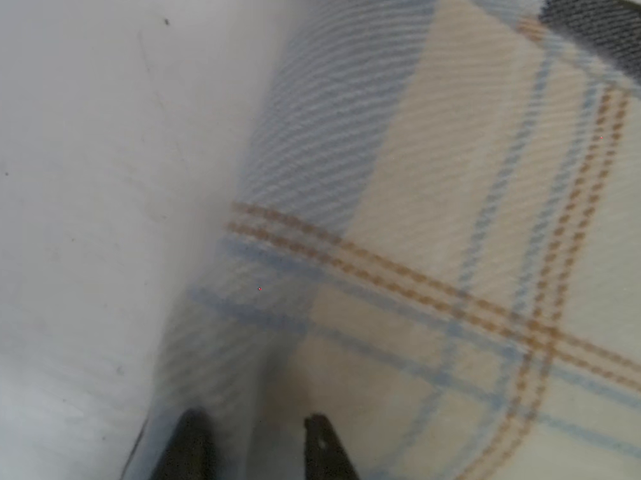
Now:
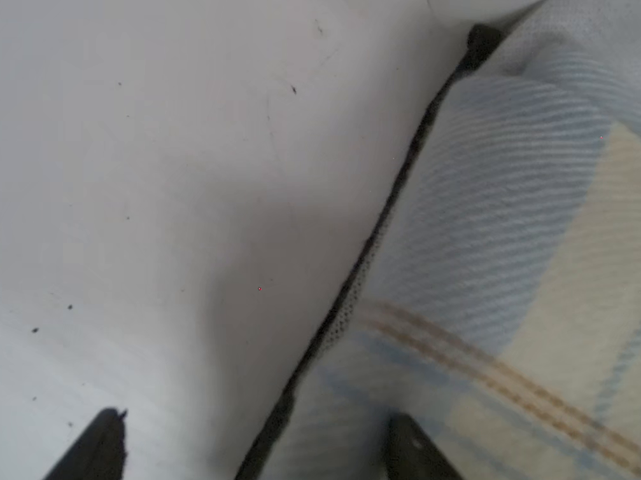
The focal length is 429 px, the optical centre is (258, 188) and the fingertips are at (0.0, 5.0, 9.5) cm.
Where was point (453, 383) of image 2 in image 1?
[309, 273]
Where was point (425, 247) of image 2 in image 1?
[264, 139]
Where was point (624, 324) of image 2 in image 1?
[476, 191]
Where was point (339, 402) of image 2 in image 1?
[198, 311]
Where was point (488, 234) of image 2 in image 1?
[318, 112]
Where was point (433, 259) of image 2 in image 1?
[269, 147]
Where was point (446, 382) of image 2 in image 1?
[303, 273]
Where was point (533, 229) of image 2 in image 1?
[364, 101]
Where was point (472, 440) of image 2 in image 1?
[338, 330]
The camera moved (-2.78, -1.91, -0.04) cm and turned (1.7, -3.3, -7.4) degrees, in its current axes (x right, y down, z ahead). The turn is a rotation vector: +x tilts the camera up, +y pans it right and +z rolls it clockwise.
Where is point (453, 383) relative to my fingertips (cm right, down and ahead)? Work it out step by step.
Same point in image 1: (309, 273)
Lens distortion: small
Corrected for the turn = (309, 273) rotated by (-1.7, 3.3, 7.4) degrees = (322, 295)
Parallax in x = 322 - 453 = -131 px
Pixels from centre = 322 - 258 = 64 px
Depth = (focal length * move right - pixels from centre * move ahead) / parallax = (429 * (-2.78) - 64 * (-0.04)) / (-131) = (-1192.62 - (-2.56)) / (-131) = -1190.06 / (-131) = 9.1 cm
Right of the camera ~ 4.1 cm
Down from the camera ~ 3.9 cm
Offset = (right, down, depth) - fingertips = (4.1, 3.9, 9.1) - (0.0, 5.0, 9.5) = (4.1, -1.1, -0.4) cm
Would closing now pinch that exact spot? maybe
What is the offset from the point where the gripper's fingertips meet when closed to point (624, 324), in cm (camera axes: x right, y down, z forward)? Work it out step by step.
Same point in image 1: (476, 191)
Lens distortion: small
Corrected for the turn = (476, 191) rotated by (-1.7, 3.3, 7.4) degrees = (505, 235)
Parallax in x = 505 - 624 = -119 px
Pixels from centre = 505 - 258 = 247 px
Depth = (focal length * move right - pixels from centre * move ahead) / parallax = (429 * (-2.78) - 247 * (-0.04)) / (-119) = (-1192.62 - (-9.88)) / (-119) = -1182.74 / (-119) = 9.9 cm
Right of the camera = (x - centre x) * depth / focal length = (624 - 258) * 9.9 / 429 = 8.4 cm
Down from the camera = (y - centre y) * depth / focal length = (324 - 188) * 9.9 / 429 = 3.1 cm
Offset = (right, down, depth) - fingertips = (8.4, 3.1, 9.9) - (0.0, 5.0, 9.5) = (8.4, -1.9, 0.4) cm
Would closing now pinch that exact spot? no
